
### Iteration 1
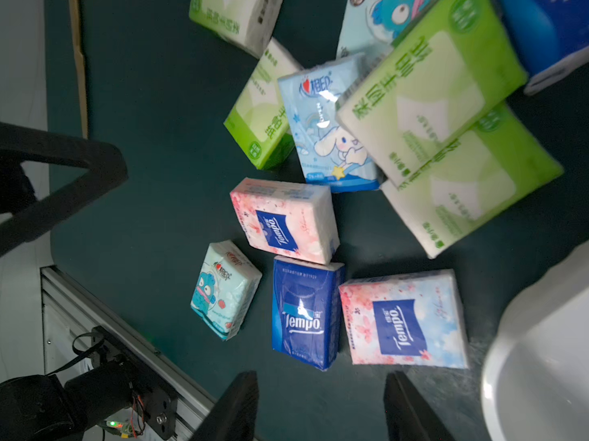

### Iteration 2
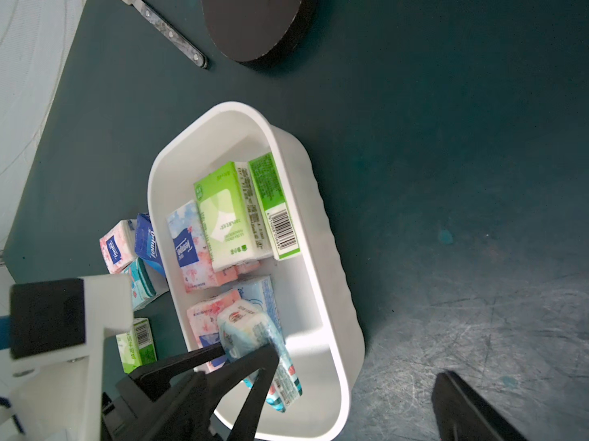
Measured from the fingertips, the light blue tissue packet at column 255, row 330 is 123 millimeters away.
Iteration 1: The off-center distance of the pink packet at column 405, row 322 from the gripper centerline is 54 millimeters to the right.
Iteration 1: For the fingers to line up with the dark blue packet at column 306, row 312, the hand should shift 8 millimeters to the left.
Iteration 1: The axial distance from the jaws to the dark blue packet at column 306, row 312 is 97 millimeters.
